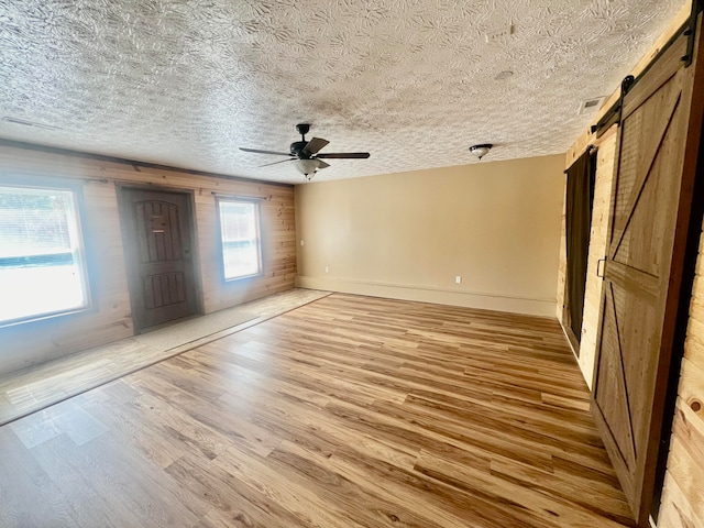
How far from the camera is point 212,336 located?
397 cm

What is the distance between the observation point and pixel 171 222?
452 cm

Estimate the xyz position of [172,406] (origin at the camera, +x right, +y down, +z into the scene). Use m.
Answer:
(-1.54, 1.22, 2.39)

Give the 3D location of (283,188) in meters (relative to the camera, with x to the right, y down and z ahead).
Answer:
(-1.59, -1.74, 6.46)

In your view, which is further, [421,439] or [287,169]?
[287,169]

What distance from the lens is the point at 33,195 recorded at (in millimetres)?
3223

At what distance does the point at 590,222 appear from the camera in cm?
275

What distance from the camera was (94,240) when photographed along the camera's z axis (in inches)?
143

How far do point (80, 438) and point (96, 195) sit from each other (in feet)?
9.87

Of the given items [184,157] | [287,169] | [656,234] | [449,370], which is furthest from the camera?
[287,169]

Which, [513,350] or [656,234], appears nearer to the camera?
[656,234]

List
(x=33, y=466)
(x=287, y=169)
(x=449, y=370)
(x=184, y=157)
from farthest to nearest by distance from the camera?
1. (x=287, y=169)
2. (x=184, y=157)
3. (x=449, y=370)
4. (x=33, y=466)

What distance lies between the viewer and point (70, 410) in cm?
238

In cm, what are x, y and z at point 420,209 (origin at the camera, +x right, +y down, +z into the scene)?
(131, -103, 531)

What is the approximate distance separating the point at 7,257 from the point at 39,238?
35 centimetres

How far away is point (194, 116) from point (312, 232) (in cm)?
425

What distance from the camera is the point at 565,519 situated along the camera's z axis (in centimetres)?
142

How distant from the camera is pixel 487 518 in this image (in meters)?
1.44

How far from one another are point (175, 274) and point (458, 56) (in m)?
4.84

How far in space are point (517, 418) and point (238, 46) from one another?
312cm

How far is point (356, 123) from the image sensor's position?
277 cm

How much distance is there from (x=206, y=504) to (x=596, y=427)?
264 centimetres
